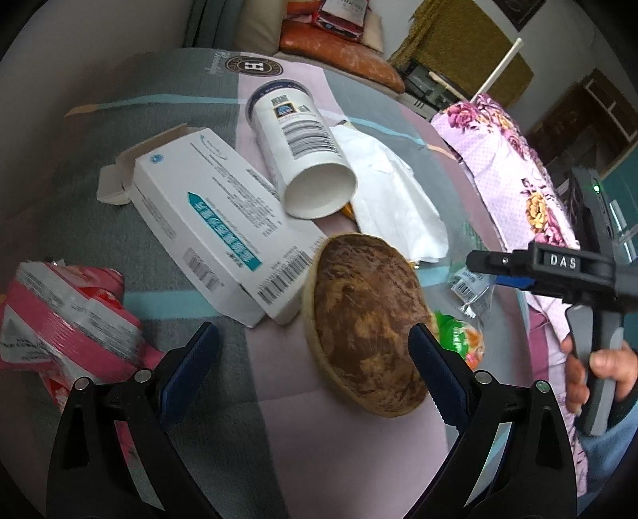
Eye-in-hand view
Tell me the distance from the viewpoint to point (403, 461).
roughly 4.7 inches

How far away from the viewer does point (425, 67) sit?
roughly 44.6 inches

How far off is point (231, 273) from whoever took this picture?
roughly 4.6 inches

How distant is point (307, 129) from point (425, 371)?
roughly 5.4 inches

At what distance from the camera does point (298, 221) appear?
roughly 5.7 inches

